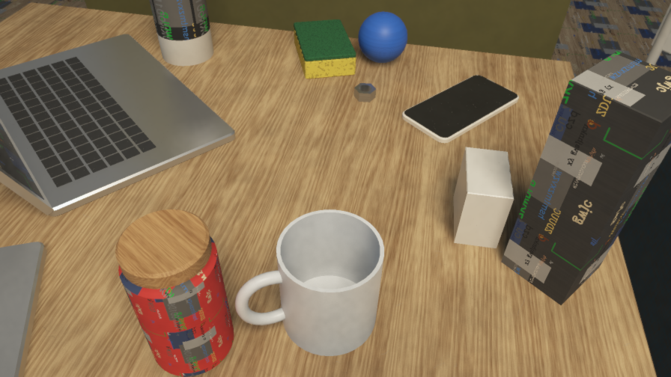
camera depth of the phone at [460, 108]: 67.1 cm
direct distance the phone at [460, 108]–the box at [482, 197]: 23.6 cm
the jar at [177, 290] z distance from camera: 33.1 cm
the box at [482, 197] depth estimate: 46.6 cm
